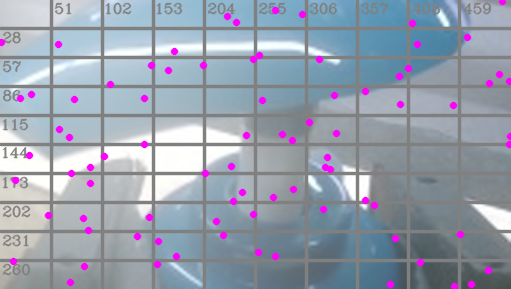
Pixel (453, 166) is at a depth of 1.55 m.
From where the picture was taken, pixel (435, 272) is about 0.08 m away.
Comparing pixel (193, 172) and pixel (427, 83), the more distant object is pixel (427, 83).
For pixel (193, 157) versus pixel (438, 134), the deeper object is pixel (438, 134).
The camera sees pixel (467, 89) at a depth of 1.82 m.
